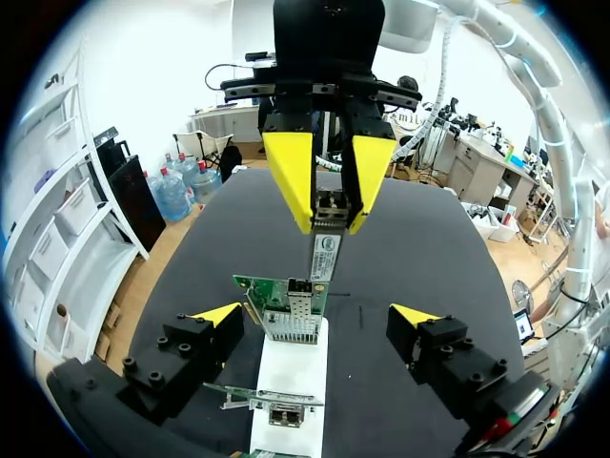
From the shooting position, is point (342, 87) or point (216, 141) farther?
point (216, 141)

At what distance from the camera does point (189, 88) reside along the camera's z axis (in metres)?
1.637

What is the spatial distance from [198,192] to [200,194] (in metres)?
0.022

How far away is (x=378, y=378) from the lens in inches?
7.60

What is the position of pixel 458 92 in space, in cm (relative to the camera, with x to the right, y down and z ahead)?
(203.9, -199.2, 173.0)

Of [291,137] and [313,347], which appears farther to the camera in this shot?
[313,347]

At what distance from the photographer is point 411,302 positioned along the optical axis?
27.1cm

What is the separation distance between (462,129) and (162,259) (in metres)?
2.859

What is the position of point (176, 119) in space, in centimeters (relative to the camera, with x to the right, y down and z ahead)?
(-160.5, -132.1, 164.6)

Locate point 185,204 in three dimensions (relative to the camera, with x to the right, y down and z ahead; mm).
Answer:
(-1137, -251, 1492)

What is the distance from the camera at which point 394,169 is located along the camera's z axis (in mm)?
2126

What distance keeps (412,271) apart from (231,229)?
349mm

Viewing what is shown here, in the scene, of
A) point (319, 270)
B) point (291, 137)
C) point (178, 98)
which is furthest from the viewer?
point (178, 98)

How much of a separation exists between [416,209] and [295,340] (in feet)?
1.313

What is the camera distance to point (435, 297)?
0.276 metres

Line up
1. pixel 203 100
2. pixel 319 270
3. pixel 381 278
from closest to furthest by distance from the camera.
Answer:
pixel 319 270, pixel 381 278, pixel 203 100

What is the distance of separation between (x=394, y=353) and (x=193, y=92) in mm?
3005

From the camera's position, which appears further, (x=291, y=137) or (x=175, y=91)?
(x=175, y=91)

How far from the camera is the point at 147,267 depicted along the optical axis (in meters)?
1.118

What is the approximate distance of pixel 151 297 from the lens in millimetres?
248

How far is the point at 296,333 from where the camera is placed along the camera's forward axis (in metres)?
0.189

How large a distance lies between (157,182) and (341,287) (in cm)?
174.1

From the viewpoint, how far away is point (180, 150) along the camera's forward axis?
1706 mm
